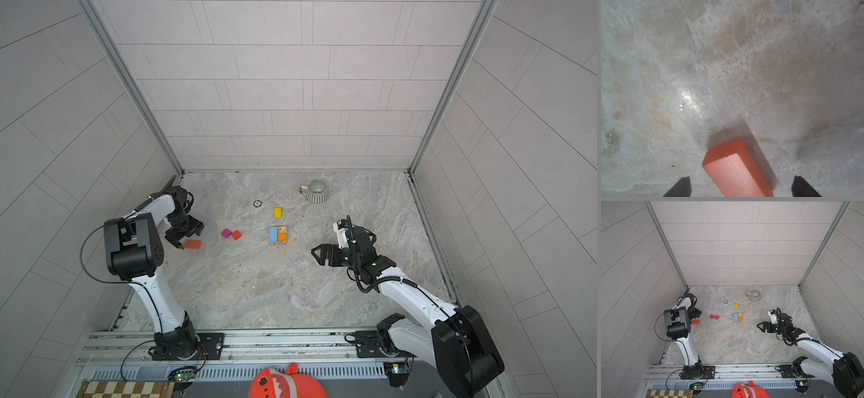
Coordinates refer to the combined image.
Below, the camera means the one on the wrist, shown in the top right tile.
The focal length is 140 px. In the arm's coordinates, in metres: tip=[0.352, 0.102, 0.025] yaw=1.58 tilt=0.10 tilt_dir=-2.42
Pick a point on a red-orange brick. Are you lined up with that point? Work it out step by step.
Red-orange brick: at (738, 178)
Spot straight below the gripper: (740, 180)
Offset right in the image ≈ -0.001 m
Offset up in the image ≈ 0.001 m
Image right, in the arm's axes = (cos(yaw), sin(yaw)) = (cos(1.58), sin(1.58)) = (-0.009, 1.000)
Image up, in the arm's axes = (-sin(yaw), cos(yaw)) = (-1.000, -0.009)
Move = offset right × image right + offset up × image up = -0.001 × (-0.009, 1.000) + 0.001 × (-1.000, -0.009) = (-0.001, -0.001) m
Target = tip + move = (0.352, 0.102) + (-0.001, -0.001) = (0.351, 0.101) m
Length of the move = √((-0.001)² + (-0.001)²) = 0.001 m
Lined up (within 0.02 m)? 0.001 < 0.02, so yes
